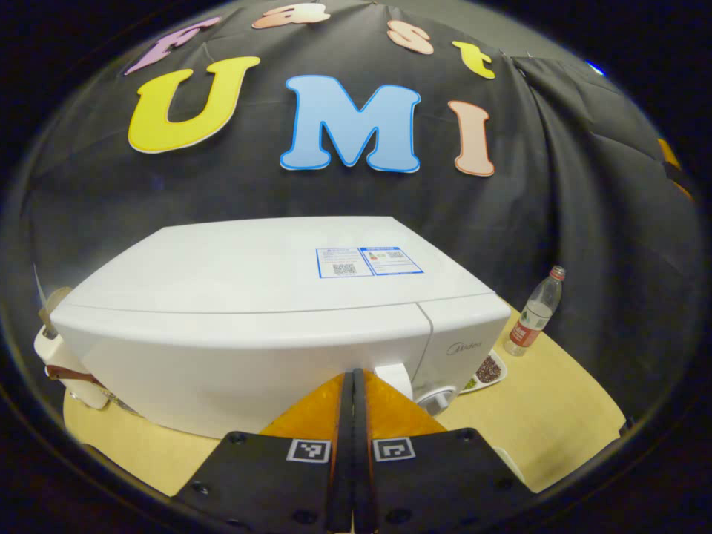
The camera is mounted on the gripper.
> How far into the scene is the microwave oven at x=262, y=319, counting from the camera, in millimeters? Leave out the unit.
134
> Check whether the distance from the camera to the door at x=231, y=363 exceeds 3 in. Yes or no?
Yes
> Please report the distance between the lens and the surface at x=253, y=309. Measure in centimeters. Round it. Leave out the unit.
14
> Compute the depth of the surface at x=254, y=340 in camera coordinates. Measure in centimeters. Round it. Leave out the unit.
12
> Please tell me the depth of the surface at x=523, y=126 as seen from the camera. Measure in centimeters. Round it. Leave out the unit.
60
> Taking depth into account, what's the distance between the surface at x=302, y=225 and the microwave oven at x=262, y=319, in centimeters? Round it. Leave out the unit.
22
